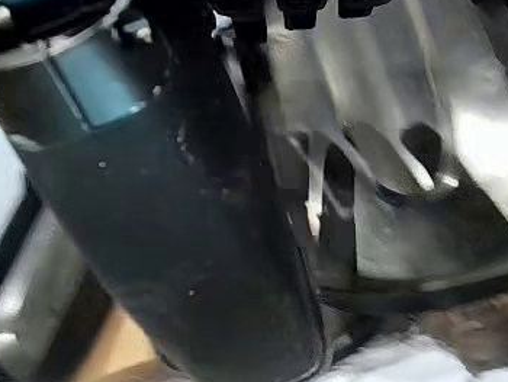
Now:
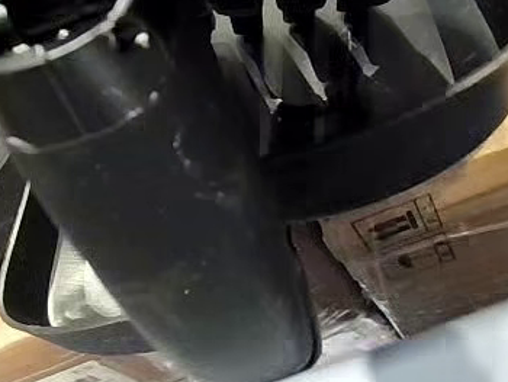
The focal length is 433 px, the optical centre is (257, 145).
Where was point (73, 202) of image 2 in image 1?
on the gripper
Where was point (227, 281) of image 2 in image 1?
on the gripper
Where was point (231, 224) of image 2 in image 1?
on the gripper
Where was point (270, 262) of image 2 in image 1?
on the gripper
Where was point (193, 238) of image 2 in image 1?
on the gripper
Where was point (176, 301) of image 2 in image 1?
on the gripper
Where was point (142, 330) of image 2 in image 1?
on the gripper
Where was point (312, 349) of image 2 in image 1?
on the gripper
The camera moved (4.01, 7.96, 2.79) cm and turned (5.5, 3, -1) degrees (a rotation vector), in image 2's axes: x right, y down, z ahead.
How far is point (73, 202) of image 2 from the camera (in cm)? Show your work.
In image 1: it moves with the camera, so can't triangulate
Estimated depth ≈ 6.4 cm
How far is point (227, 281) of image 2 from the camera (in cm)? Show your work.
In image 1: it moves with the camera, so can't triangulate
Estimated depth ≈ 7.7 cm
